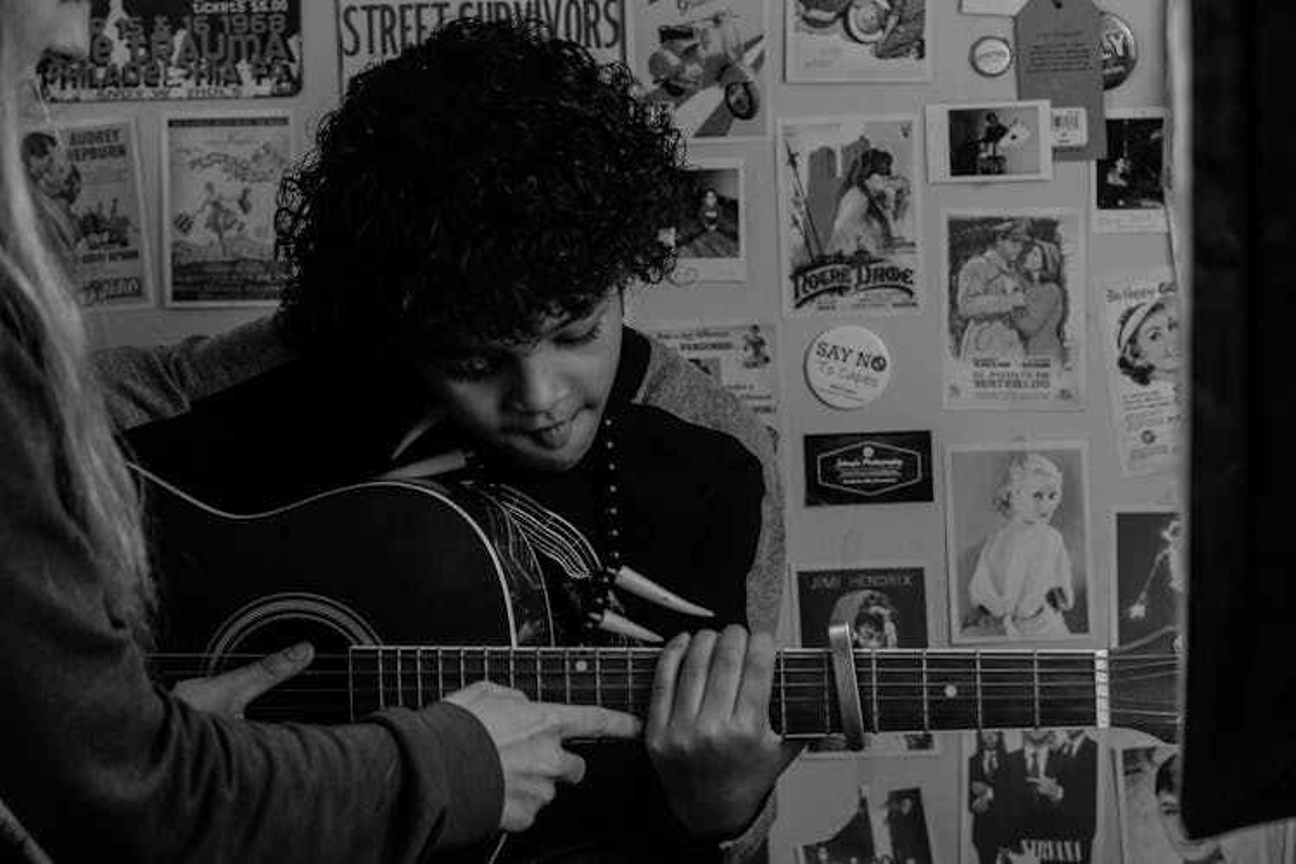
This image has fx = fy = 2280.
Need to know how long the vintage photograph at (1018, 541) is before moving on. (in metres) Answer in a sentence.
That's around 0.15 metres.
Along its longest axis, how long is the guitar neck (metres)? Tell me briefly.
About 0.46 metres, I think.
Would the guitar neck make it through a 0.078 metres-wide passage?
Yep
